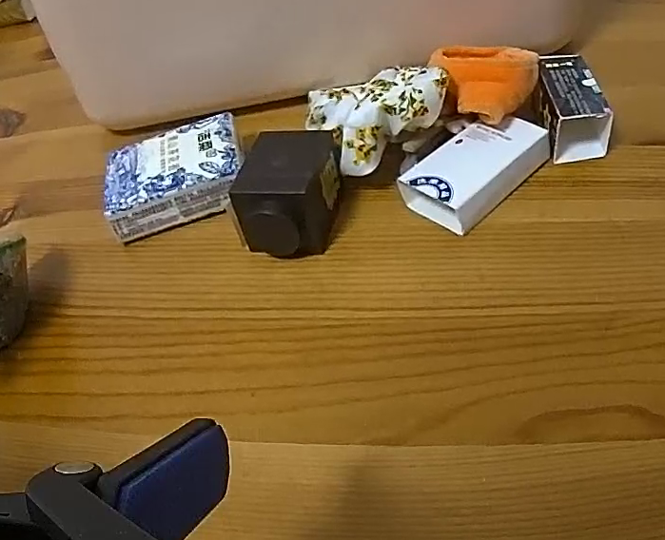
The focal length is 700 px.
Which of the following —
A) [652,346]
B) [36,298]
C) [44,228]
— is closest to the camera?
[652,346]

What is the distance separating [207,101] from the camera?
0.355 meters

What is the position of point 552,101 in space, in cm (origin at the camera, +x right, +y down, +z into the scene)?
(9.2, -7.2, 28.5)

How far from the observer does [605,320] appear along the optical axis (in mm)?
231

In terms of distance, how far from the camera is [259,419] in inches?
9.19

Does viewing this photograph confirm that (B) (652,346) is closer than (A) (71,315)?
Yes

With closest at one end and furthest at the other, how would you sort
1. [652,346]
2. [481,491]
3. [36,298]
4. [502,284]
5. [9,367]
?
[481,491]
[652,346]
[502,284]
[9,367]
[36,298]

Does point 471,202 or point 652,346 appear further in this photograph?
point 471,202

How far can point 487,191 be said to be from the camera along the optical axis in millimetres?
272

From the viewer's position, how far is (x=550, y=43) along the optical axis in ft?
1.103

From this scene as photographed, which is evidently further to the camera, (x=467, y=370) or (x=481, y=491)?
(x=467, y=370)

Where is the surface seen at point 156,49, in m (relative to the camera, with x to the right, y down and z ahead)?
(-0.089, -0.105, 0.330)

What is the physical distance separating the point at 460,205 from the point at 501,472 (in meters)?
0.106

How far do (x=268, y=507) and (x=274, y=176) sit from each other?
124mm

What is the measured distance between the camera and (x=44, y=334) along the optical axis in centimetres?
28.4

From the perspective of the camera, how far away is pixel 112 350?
0.269 metres

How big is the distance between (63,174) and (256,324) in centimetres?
17.4

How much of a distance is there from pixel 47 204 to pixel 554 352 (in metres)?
0.263

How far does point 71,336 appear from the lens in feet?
0.918

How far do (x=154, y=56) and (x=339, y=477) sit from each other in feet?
0.739

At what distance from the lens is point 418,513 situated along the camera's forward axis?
0.198 metres

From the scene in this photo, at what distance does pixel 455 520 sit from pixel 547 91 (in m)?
0.188

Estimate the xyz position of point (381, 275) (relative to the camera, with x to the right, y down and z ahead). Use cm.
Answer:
(1.9, 0.2, 26.7)
